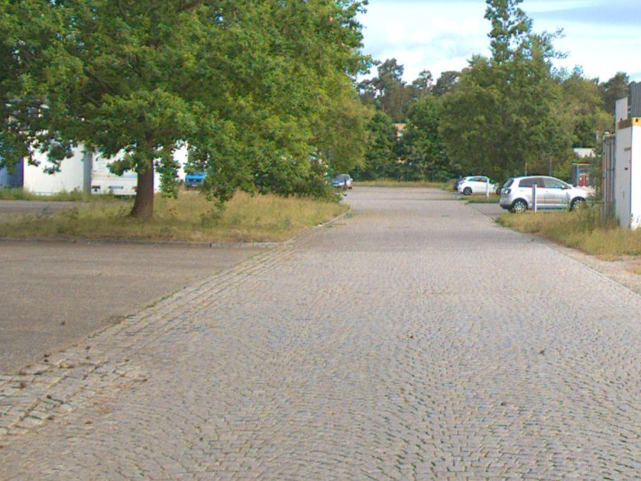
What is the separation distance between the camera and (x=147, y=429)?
25.8ft

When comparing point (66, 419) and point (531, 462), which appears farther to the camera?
point (66, 419)

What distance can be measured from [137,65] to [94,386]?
2158 centimetres

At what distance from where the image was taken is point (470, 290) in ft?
55.5

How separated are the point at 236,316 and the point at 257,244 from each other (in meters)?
14.2

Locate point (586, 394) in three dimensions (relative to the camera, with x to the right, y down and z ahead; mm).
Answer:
(1887, 1049, 8676)

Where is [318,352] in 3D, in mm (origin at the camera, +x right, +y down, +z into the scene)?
(-14, 941, 10996)

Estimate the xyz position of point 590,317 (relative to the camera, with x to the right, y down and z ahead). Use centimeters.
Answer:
(296, 82, 1336)

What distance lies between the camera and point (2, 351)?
10589 mm

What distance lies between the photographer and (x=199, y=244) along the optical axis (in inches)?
1092

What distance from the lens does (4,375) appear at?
969 centimetres

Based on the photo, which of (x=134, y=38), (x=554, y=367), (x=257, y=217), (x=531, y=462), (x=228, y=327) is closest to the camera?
(x=531, y=462)

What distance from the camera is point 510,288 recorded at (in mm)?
17042

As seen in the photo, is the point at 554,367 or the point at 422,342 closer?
the point at 554,367

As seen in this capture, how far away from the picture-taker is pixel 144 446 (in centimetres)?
740

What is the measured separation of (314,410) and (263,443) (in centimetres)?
111

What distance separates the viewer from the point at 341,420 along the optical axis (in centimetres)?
790

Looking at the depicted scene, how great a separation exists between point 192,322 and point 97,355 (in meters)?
2.57

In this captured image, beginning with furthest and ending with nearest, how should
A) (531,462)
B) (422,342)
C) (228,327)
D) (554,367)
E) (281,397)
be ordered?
(228,327) → (422,342) → (554,367) → (281,397) → (531,462)

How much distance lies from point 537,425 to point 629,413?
2.38 feet

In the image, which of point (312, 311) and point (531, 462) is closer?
point (531, 462)

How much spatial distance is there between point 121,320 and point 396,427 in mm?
6351

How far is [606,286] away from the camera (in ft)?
56.6
